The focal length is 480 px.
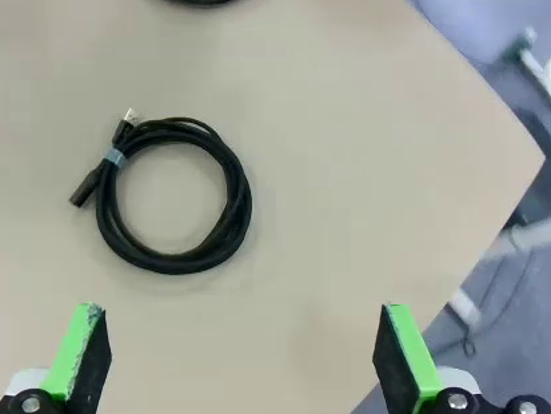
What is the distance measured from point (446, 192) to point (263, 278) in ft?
0.67

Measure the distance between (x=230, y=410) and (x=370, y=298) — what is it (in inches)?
6.12

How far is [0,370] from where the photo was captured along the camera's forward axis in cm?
33.5

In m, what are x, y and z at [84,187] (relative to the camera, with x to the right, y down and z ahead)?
(-0.155, -0.016, 0.371)

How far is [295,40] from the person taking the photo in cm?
46.3

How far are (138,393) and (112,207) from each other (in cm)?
15.3

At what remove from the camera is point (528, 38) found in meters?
1.54

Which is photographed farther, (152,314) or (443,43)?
(443,43)

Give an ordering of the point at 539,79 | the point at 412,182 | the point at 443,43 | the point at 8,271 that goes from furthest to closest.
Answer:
the point at 539,79 > the point at 443,43 > the point at 412,182 > the point at 8,271

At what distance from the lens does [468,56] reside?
1.67 m

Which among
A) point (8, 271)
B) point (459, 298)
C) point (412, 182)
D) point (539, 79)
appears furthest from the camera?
point (539, 79)

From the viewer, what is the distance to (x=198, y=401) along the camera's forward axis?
14.46 inches

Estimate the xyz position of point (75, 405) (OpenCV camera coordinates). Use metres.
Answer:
(-0.045, 0.046, 0.097)

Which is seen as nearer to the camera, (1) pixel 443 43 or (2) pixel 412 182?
(2) pixel 412 182

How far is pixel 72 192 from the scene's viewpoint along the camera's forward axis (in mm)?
382

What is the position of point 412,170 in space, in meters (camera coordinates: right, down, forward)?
(0.135, -0.035, 0.457)

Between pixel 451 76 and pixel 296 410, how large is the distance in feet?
1.24

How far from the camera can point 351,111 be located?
457mm

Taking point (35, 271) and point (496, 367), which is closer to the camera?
point (35, 271)

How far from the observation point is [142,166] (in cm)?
40.0

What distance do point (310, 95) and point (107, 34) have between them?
0.674 feet

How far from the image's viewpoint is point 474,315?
1.38 meters

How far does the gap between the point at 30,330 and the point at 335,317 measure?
25.9 centimetres
